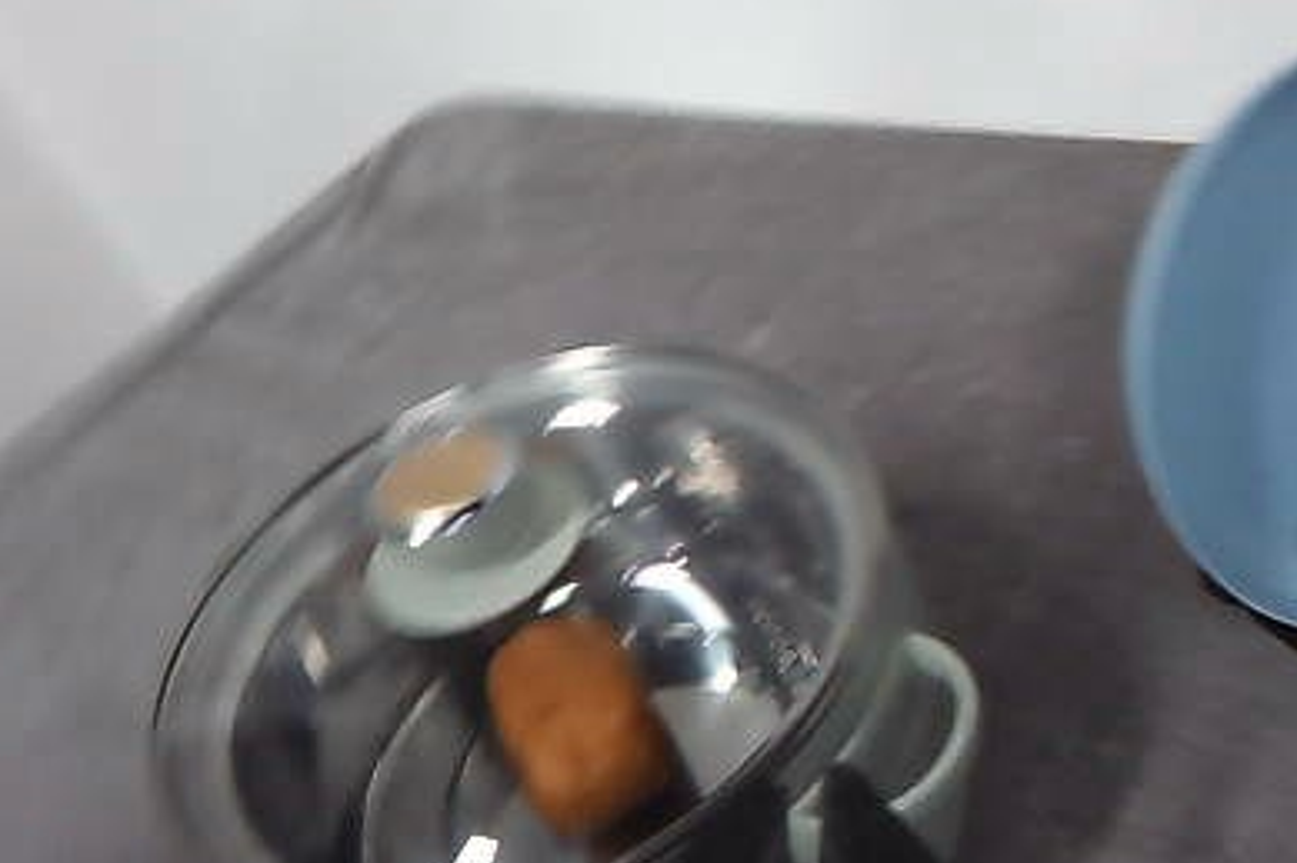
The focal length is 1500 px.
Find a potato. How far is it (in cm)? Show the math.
Position in the image: (581, 721)
Endpoints: (506, 755), (644, 696)
Span in pixels = sqrt((644 - 506)**2 + (755 - 696)**2) = 150 px
Physical span ~ 4.9 cm
Depth = focal length * physical span / span in pixels = 1500 * 4.9 / 150 = 49.0 cm
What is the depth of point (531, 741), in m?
0.49
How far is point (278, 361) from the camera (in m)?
0.90
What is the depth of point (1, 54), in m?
1.45
